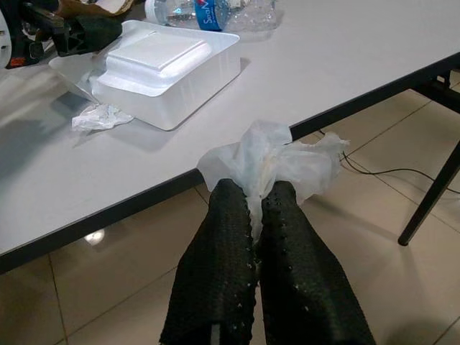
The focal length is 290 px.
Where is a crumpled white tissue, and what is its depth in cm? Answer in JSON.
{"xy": [277, 158], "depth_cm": 9.1}
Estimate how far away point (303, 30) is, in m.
0.314
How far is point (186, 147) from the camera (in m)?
0.213
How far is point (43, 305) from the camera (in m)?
0.881
